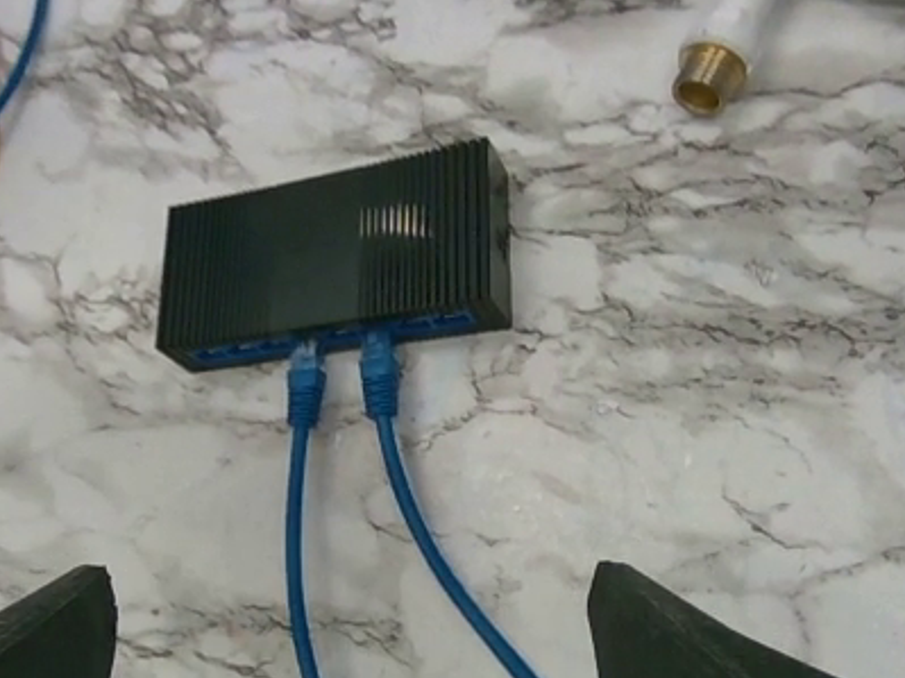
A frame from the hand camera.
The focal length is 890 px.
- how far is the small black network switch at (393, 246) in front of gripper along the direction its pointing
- The small black network switch at (393, 246): 193 mm.
